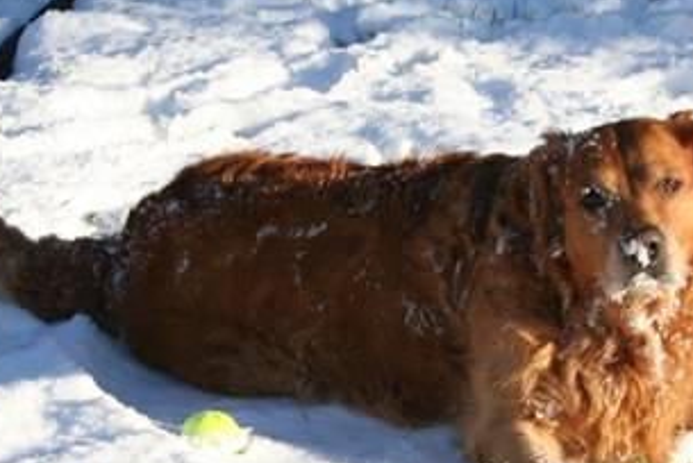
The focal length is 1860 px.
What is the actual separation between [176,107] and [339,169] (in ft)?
5.64

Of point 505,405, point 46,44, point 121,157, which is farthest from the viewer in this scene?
point 46,44

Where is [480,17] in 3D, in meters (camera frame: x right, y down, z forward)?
(0.52, -0.84, 7.29)

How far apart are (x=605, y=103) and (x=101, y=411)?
2.63 metres

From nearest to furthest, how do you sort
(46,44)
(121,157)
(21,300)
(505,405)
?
1. (505,405)
2. (21,300)
3. (121,157)
4. (46,44)

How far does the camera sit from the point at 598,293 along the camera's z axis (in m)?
4.07

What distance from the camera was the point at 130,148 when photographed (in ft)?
19.8

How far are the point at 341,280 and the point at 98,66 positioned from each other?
2540 millimetres

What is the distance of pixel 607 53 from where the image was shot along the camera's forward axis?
6.75 metres

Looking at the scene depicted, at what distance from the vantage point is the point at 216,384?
4.65 metres

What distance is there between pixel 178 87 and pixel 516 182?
103 inches

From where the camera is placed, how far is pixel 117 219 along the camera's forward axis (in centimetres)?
555

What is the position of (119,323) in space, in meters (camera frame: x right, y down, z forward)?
(-0.59, 0.24, 4.86)

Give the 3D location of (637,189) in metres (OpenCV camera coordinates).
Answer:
(0.62, -0.09, 3.96)

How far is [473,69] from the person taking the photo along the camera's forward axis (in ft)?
21.9

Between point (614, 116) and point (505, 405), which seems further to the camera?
point (614, 116)

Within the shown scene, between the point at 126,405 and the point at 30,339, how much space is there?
372 mm

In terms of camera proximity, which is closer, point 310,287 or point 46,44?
point 310,287

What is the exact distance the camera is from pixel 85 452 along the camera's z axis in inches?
158

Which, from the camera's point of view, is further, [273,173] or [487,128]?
[487,128]

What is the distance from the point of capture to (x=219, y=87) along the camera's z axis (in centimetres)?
657

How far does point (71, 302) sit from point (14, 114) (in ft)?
5.12

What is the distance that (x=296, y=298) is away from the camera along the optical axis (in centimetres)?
458
